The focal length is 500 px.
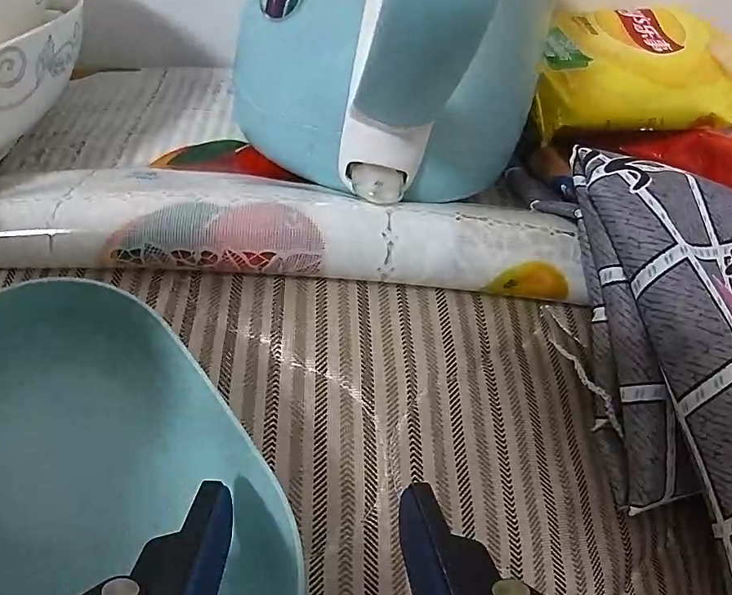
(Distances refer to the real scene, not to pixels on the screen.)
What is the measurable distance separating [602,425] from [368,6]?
0.172m

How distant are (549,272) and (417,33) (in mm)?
109

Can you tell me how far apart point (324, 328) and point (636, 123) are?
0.209 meters

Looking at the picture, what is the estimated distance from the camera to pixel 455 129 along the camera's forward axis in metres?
0.191

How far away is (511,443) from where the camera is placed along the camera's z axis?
16.4 cm

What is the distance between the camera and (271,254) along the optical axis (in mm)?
171

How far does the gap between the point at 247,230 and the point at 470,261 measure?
0.266 feet

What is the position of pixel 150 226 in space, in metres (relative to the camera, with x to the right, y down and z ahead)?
(-0.073, -0.026, 0.162)

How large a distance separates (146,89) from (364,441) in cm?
24.7

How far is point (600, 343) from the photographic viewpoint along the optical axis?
0.178 metres

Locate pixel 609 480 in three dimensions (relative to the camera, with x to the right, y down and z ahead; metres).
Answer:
(0.092, 0.064, 0.162)

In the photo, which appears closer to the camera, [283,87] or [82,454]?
[82,454]

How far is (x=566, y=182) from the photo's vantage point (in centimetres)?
22.5

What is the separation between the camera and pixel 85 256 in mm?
160

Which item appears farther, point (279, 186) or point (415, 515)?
point (279, 186)

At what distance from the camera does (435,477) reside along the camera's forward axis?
0.493 feet

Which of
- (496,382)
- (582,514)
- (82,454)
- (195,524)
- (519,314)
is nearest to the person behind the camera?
(195,524)

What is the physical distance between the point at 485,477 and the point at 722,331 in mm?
94

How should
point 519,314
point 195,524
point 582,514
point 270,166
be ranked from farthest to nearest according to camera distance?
point 270,166 → point 519,314 → point 582,514 → point 195,524

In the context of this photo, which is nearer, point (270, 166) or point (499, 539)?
point (499, 539)

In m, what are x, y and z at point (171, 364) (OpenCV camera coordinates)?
(-0.053, 0.017, 0.128)

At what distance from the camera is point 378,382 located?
0.553ft

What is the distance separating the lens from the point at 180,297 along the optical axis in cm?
17.4
